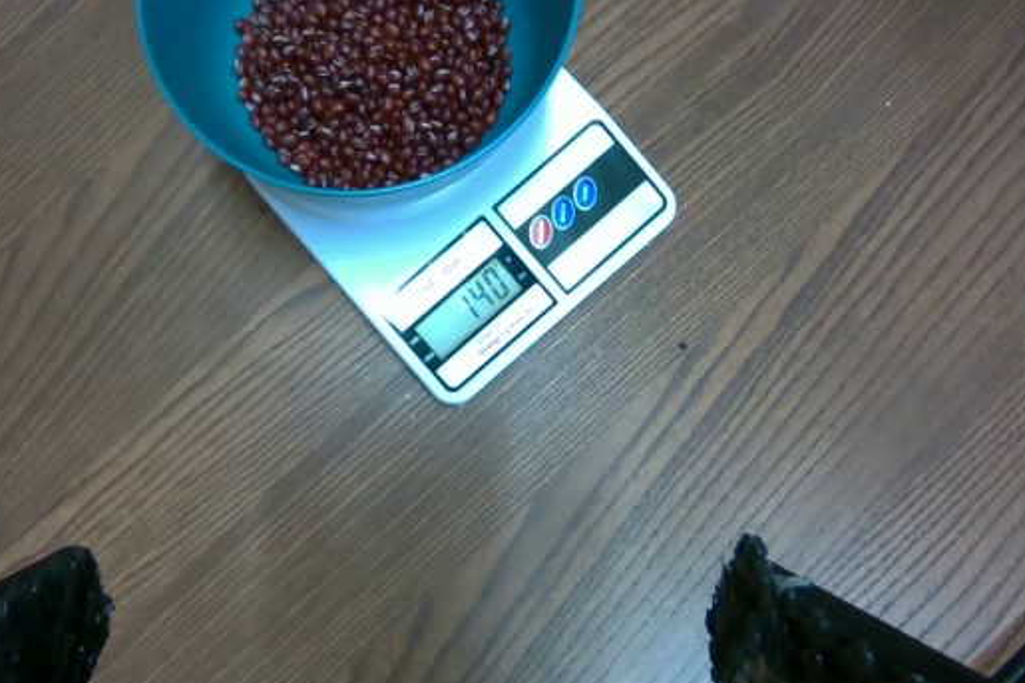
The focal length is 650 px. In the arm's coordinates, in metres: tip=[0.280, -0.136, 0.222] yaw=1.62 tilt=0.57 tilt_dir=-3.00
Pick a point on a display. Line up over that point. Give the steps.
Display: pixel (486, 293)
Going straight down, the gripper lands at: (441, 473)
Offset right in the picture ≈ 0.021 m
Offset up in the picture ≈ 0.088 m
Picture right, in the arm's axes = (cos(yaw), sin(yaw)) = (cos(1.62), sin(1.62)) = (-0.049, 0.999)
Picture up, in the arm's axes = (-sin(yaw), cos(yaw)) = (-0.999, -0.049)
Move = offset right × picture right + offset up × picture up = 0.021 × (-0.049, 0.999) + 0.088 × (-0.999, -0.049) = (-0.089, 0.017) m
New position = tip + move = (0.280, -0.136) + (-0.089, 0.017) = (0.191, -0.119) m
Distance to move = √((-0.089)² + 0.017²) = 0.091 m
Lined up before moving (within 0.02 m)? 0.091 ≥ 0.02, so no
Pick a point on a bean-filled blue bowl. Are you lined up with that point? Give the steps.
Bean-filled blue bowl: pixel (190, 36)
Going straight down, the gripper lands at: (441, 473)
Offset right in the picture ≈ -0.105 m
Offset up in the picture ≈ 0.183 m
Picture right, in the arm's axes = (cos(yaw), sin(yaw)) = (cos(1.62), sin(1.62)) = (-0.049, 0.999)
Picture up, in the arm's axes = (-sin(yaw), cos(yaw)) = (-0.999, -0.049)
Move = offset right × picture right + offset up × picture up = -0.105 × (-0.049, 0.999) + 0.183 × (-0.999, -0.049) = (-0.178, -0.114) m
New position = tip + move = (0.280, -0.136) + (-0.178, -0.114) = (0.102, -0.250) m
Distance to move = √((-0.178)² + (-0.114)²) = 0.211 m
Lined up (within 0.02 m)? 0.211 ≥ 0.02, so no
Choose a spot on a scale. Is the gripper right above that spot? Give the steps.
Scale: pixel (464, 257)
Going straight down, the gripper lands at: (441, 473)
Offset right in the picture ≈ 0.010 m
Offset up in the picture ≈ 0.105 m
Picture right, in the arm's axes = (cos(yaw), sin(yaw)) = (cos(1.62), sin(1.62)) = (-0.049, 0.999)
Picture up, in the arm's axes = (-sin(yaw), cos(yaw)) = (-0.999, -0.049)
Move = offset right × picture right + offset up × picture up = 0.010 × (-0.049, 0.999) + 0.105 × (-0.999, -0.049) = (-0.105, 0.005) m
New position = tip + move = (0.280, -0.136) + (-0.105, 0.005) = (0.175, -0.131) m
Distance to move = √((-0.105)² + 0.005²) = 0.105 m
Lined up (within 0.02 m)? 0.105 ≥ 0.02, so no
